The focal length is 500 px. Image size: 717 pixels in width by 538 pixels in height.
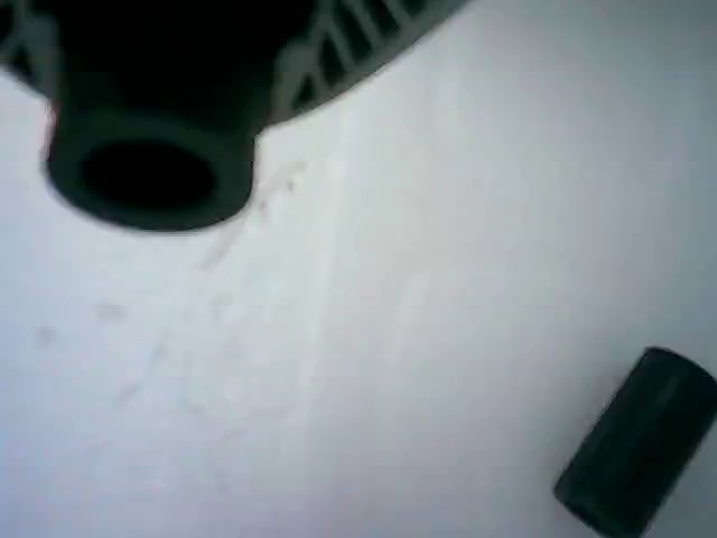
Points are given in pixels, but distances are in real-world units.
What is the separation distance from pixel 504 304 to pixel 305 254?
113 mm

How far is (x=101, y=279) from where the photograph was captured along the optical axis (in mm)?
270

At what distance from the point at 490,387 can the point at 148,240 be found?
203mm

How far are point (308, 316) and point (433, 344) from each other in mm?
70

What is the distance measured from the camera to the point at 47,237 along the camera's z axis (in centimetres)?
26.7

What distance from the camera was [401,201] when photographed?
27.4 cm

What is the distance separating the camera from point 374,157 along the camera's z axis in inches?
10.69

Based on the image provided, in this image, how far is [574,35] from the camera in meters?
0.271

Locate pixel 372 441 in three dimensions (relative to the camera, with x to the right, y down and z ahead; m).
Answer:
(0.001, 0.096, 0.283)

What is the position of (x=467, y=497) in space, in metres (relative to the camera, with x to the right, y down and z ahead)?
(0.055, 0.129, 0.287)

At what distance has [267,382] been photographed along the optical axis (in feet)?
0.912

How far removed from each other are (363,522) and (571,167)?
0.229 metres

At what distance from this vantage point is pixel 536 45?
27.0cm

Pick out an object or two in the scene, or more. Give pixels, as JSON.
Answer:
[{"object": "black sleeve", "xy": [639, 444]}]

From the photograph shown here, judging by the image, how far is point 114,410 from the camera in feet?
0.904
